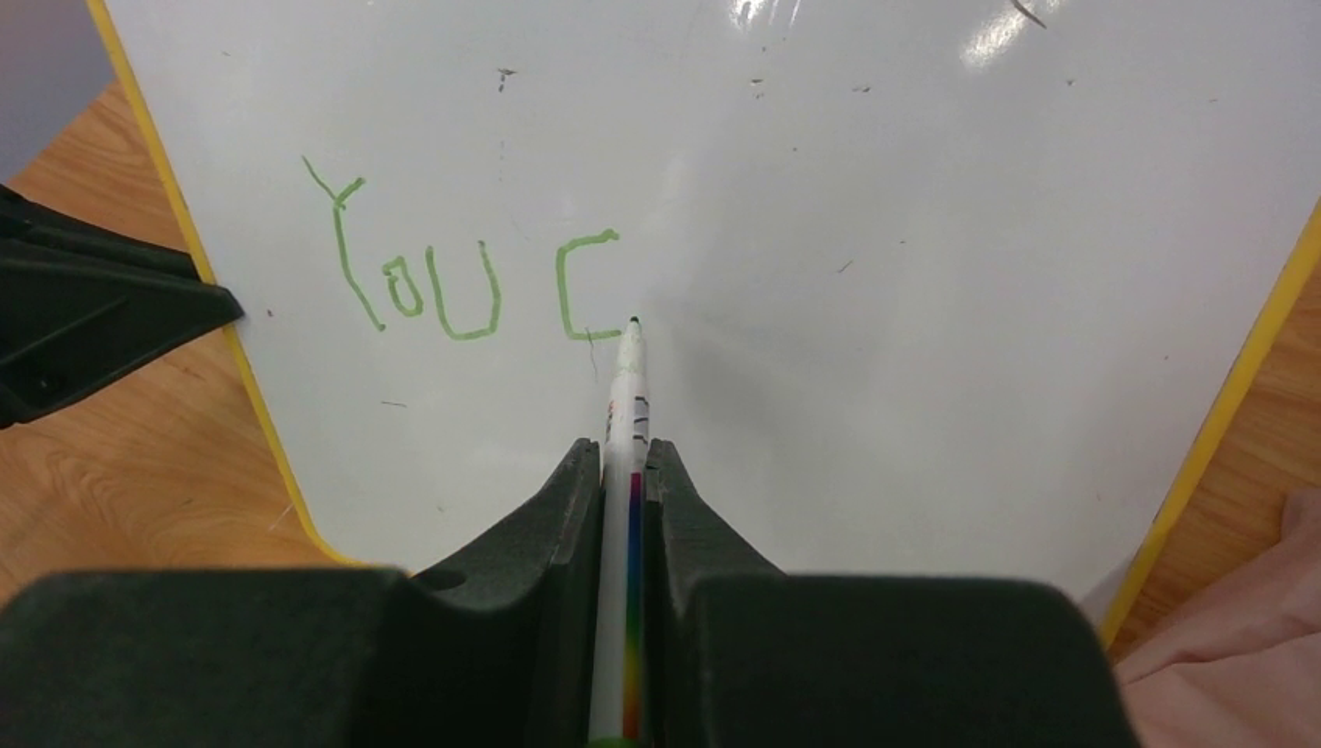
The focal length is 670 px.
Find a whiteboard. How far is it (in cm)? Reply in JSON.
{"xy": [933, 214], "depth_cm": 18.2}
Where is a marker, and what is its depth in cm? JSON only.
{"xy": [617, 661], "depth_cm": 10.2}
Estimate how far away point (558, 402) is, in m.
0.25
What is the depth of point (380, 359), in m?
0.26
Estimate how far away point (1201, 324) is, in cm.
18.0
